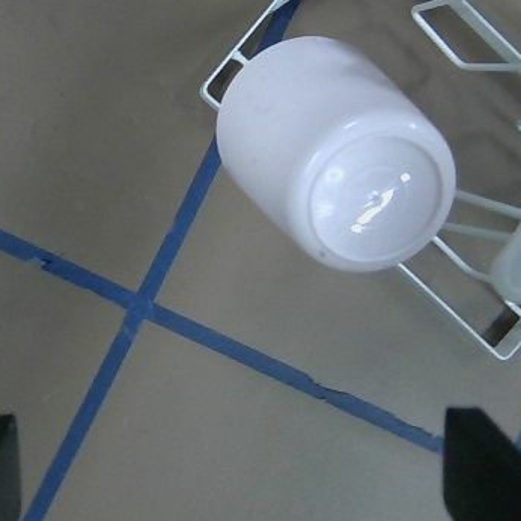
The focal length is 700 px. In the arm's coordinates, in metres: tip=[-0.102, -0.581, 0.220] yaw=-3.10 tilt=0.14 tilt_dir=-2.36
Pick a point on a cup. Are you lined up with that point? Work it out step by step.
Cup: pixel (344, 163)
Spot straight below the gripper: (157, 285)
Error right in the image ≈ 0.048 m
Error up in the image ≈ 0.062 m
Image right, in the arm's axes = (cos(yaw), sin(yaw)) = (cos(-3.10), sin(-3.10)) = (-0.999, -0.042)
Image up, in the arm's axes = (-sin(yaw), cos(yaw)) = (0.042, -0.999)
Move = error right × image right + error up × image up = 0.048 × (-0.999, -0.042) + 0.062 × (0.042, -0.999) = (-0.045, -0.064) m
Goal = tip + move = (-0.102, -0.581) + (-0.045, -0.064) = (-0.147, -0.645) m
Distance to move = √((-0.045)² + (-0.064)²) = 0.078 m
Lined up (within 0.02 m)? 0.078 ≥ 0.02, so no
